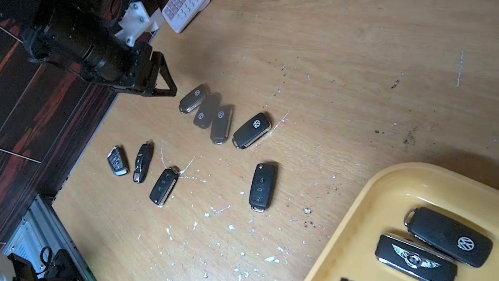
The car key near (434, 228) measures 3.3 cm across.
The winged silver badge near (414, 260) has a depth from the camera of 25.9 cm.
